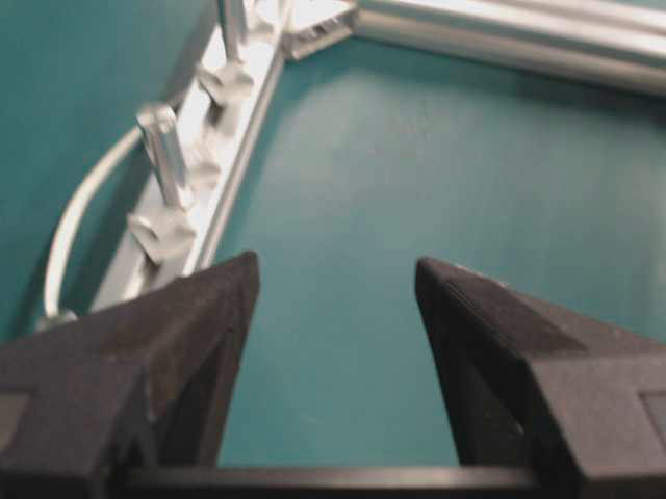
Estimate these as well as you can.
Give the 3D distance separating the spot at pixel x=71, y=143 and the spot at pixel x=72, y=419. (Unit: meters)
About 0.263 m apart.
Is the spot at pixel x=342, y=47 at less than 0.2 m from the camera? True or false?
False
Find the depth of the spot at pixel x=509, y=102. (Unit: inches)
13.8 in from the camera.
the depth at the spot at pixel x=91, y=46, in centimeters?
Maybe 35.8 cm.
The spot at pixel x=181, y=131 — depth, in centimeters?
Close to 28.5 cm.
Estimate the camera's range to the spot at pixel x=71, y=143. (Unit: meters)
About 0.325 m.
